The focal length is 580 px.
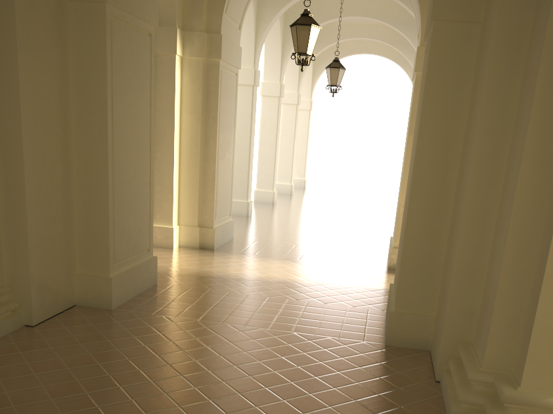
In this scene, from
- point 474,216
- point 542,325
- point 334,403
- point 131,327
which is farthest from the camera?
point 131,327

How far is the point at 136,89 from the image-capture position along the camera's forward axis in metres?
7.89

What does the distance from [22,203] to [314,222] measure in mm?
11244

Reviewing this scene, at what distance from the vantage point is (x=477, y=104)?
225 inches

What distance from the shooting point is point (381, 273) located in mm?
10655

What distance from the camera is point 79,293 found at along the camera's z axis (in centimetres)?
742

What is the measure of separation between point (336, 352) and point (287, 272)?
3.90m

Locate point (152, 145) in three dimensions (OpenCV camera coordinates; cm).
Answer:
(-175, -83, 848)

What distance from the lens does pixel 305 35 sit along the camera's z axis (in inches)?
368

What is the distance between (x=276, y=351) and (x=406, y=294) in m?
1.69

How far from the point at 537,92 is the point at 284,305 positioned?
4.60 metres

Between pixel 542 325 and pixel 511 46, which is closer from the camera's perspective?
pixel 542 325

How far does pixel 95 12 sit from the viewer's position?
7.04 metres

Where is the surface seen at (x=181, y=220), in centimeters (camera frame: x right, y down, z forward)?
(-190, 28, 1177)

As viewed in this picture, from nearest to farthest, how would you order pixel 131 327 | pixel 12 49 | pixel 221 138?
1. pixel 12 49
2. pixel 131 327
3. pixel 221 138

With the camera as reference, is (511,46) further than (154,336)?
No

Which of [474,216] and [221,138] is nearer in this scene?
[474,216]

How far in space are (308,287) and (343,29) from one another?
16422 mm

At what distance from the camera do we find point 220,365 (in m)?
5.74

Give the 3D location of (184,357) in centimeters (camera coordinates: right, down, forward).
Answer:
(-97, 157, 589)

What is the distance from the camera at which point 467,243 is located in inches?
217

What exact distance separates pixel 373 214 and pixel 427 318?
1352cm

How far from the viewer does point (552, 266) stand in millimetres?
4340
